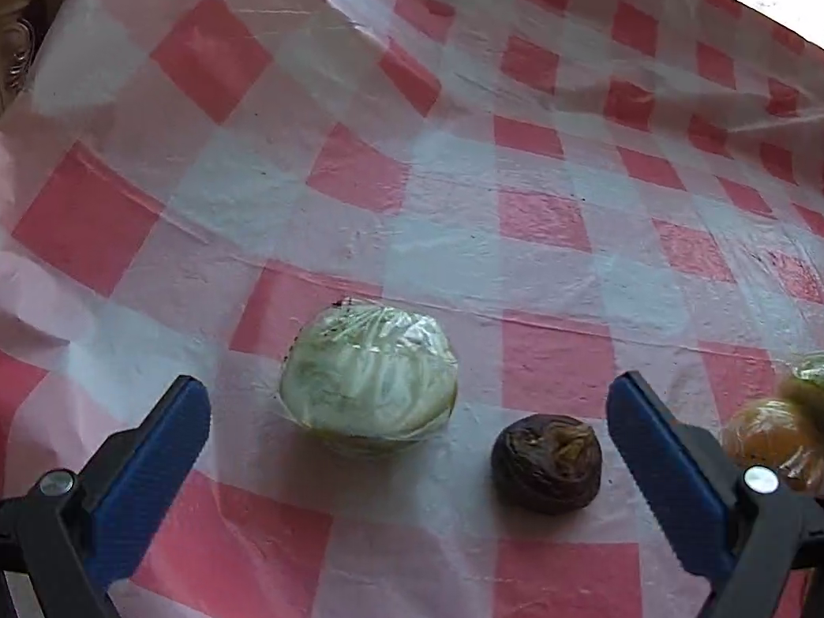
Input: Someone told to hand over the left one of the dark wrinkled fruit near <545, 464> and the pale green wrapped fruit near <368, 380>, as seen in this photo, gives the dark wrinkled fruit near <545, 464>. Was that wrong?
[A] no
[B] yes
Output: B
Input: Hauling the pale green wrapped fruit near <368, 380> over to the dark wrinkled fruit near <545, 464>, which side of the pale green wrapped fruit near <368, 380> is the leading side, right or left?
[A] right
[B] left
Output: A
